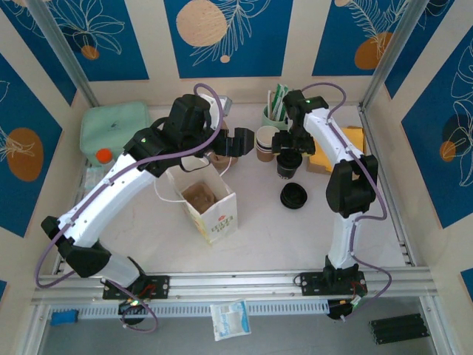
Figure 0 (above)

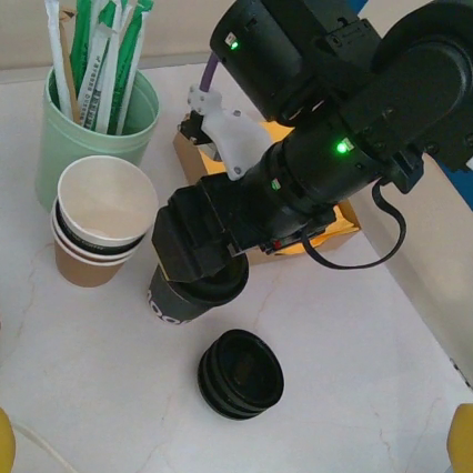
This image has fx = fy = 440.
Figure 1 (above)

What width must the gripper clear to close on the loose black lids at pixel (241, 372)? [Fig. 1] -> Approximately 0.091 meters.
